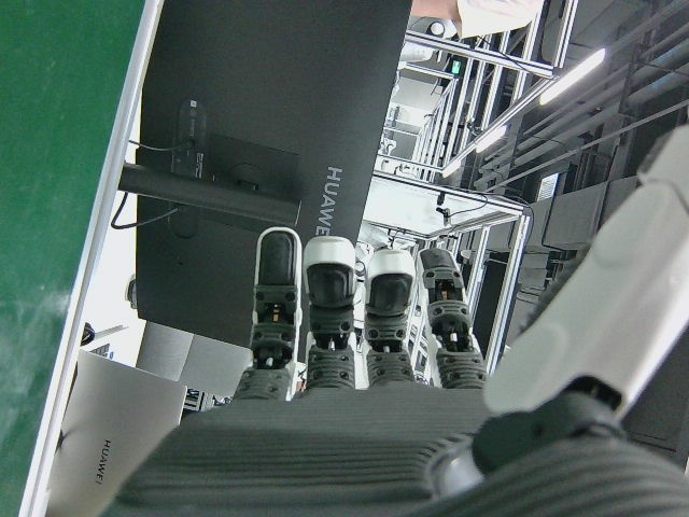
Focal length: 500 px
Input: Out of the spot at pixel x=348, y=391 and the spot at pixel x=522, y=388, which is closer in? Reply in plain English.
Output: In this photo, of the spot at pixel x=348, y=391 and the spot at pixel x=522, y=388, the one closer to the camera is the spot at pixel x=522, y=388.
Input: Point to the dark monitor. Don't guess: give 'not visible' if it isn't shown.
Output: x=249, y=140
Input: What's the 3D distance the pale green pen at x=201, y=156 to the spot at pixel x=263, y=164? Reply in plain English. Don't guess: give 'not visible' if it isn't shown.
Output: not visible
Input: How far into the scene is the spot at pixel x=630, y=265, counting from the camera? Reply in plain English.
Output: The depth of the spot at pixel x=630, y=265 is 0.079 metres.
